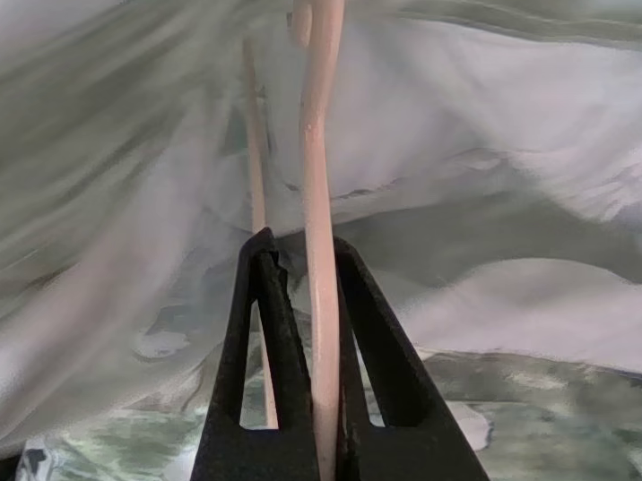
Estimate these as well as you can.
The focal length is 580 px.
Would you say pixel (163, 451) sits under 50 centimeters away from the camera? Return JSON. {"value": true}
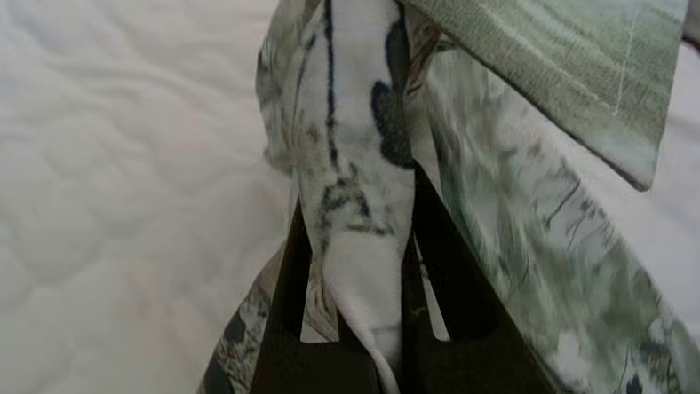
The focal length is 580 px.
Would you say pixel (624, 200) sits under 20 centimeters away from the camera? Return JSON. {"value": false}
